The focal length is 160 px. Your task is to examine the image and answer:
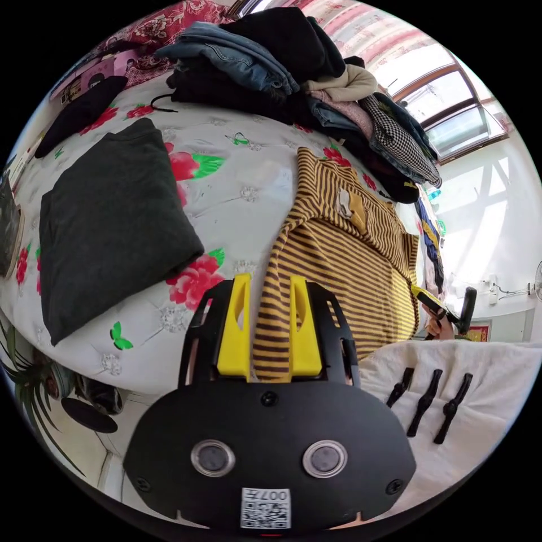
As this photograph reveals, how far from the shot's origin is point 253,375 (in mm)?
210

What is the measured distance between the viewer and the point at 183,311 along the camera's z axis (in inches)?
7.49

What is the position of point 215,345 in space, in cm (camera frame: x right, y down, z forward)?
(-2.8, 3.4, 6.9)

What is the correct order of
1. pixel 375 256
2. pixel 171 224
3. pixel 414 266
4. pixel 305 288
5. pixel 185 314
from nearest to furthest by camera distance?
1. pixel 305 288
2. pixel 171 224
3. pixel 185 314
4. pixel 375 256
5. pixel 414 266

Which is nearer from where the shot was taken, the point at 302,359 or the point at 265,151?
the point at 302,359

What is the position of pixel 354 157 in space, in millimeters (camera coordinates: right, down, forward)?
(334, -485, 502)

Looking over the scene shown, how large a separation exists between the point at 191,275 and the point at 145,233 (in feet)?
0.278

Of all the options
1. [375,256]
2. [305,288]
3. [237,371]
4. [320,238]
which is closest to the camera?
[237,371]

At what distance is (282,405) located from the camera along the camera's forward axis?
0.044 metres

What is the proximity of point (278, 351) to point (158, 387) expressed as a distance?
185 mm

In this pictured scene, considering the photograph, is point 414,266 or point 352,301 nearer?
point 352,301

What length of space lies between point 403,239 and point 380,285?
0.288 m

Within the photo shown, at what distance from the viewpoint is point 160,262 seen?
153mm

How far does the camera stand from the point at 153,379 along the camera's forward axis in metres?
0.151

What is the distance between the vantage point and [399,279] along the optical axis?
0.449m

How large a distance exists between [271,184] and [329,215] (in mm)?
138

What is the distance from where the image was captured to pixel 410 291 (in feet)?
1.598

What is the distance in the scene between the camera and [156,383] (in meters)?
0.152

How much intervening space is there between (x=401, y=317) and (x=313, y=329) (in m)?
0.540

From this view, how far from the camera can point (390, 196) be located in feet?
1.918

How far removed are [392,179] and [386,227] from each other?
0.334 metres

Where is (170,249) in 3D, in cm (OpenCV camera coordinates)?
(-11.6, -2.8, 15.6)

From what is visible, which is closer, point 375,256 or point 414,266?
point 375,256
